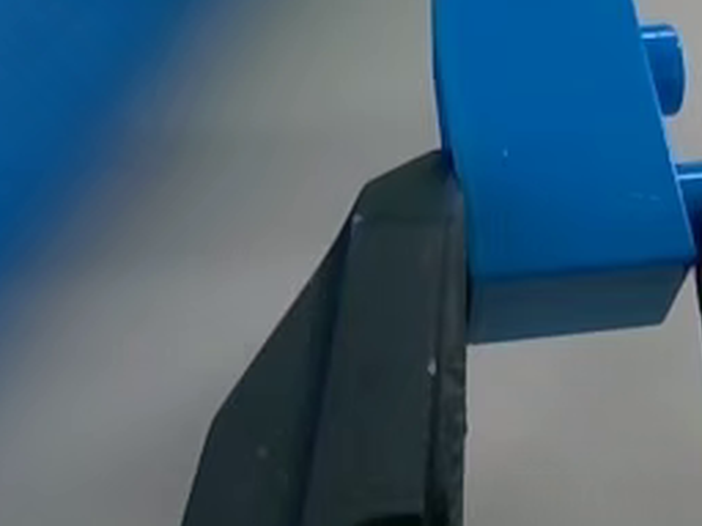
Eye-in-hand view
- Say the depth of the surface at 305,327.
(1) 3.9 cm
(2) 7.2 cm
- (2)
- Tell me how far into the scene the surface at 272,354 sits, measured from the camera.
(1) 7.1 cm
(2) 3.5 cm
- (1)
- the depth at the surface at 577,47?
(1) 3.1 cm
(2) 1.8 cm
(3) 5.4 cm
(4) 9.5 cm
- (4)
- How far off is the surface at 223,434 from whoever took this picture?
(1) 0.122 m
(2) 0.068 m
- (2)
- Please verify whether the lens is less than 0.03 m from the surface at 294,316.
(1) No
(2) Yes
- (1)
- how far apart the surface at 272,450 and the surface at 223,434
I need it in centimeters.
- 0.3 cm
